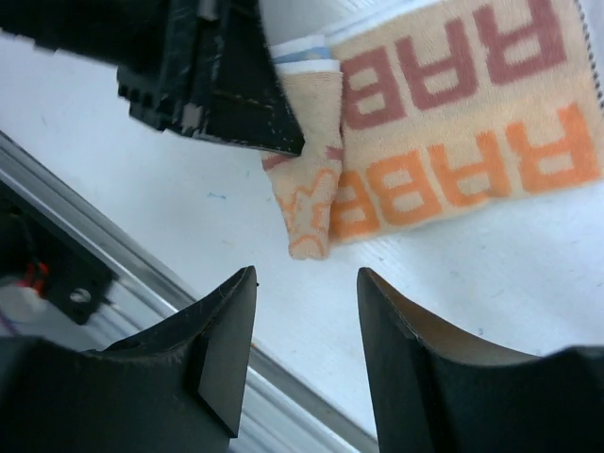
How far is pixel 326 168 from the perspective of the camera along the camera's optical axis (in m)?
0.234

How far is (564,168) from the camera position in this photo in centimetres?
20.1

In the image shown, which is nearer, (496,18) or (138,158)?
(496,18)

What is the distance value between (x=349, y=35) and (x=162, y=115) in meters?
0.132

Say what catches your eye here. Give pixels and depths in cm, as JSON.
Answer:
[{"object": "RABBIT towel", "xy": [453, 123], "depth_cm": 21.4}]

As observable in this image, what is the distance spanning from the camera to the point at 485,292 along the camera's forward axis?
25.0cm

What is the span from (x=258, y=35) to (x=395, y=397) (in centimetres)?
17.5

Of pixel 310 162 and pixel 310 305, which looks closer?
pixel 310 162

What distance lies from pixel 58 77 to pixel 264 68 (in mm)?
204

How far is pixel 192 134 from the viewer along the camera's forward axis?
0.556 feet

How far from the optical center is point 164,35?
0.152 m

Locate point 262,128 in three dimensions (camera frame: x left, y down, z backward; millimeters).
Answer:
(26, -57, -205)

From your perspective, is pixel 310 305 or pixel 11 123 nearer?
pixel 310 305

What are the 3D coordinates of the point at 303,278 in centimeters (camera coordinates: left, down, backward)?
(0.5, 3.5, -28.3)

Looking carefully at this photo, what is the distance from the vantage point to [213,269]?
301 millimetres

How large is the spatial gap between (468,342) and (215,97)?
0.153 m

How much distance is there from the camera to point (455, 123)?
0.214 metres

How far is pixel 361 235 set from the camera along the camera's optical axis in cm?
26.1
